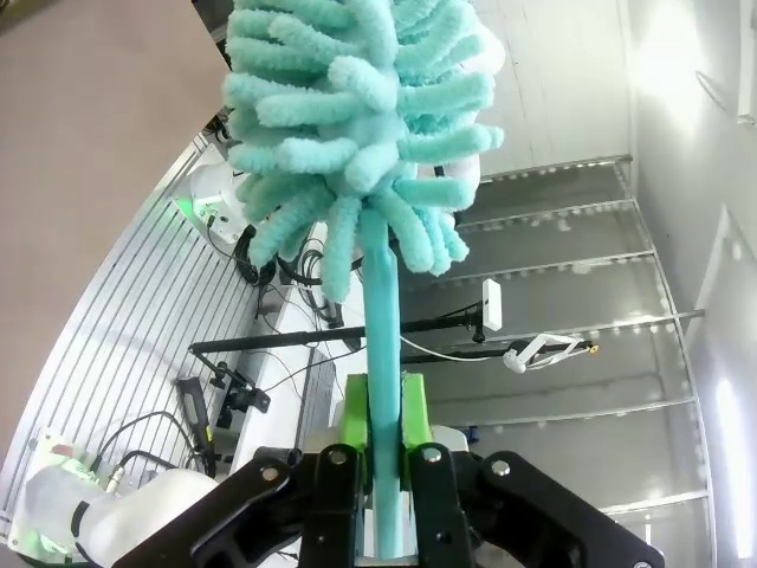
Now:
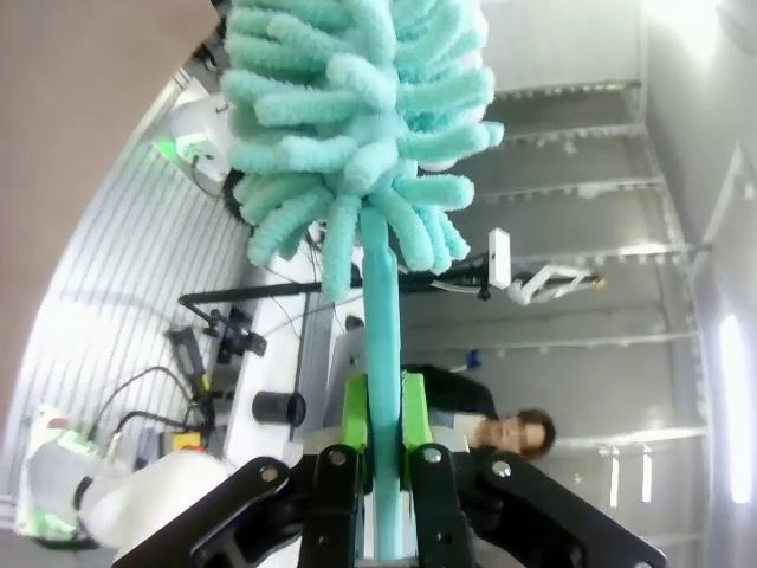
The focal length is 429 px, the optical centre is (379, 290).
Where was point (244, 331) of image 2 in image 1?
[248, 387]
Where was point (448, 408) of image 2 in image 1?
hidden
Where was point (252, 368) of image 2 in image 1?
[254, 423]
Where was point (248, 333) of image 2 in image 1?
[253, 388]
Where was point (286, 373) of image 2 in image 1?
[287, 431]
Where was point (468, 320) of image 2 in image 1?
[468, 399]
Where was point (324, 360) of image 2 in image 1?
[323, 422]
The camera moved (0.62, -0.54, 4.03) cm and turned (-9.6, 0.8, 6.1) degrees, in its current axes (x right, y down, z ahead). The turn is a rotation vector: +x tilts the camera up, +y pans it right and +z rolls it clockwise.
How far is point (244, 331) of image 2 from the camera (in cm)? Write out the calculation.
In image 1: (248, 387)
Lens distortion: small
Corrected for the turn = (248, 387) rotated by (9.6, -0.8, -6.1) degrees = (252, 327)
Shift in x = 252 - 244 = 8 px, too small to triangulate
Depth by eye ≈ 94.4 cm
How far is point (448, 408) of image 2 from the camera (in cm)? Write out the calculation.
In image 1: hidden, so can't triangulate
Depth by eye ≈ 175.2 cm
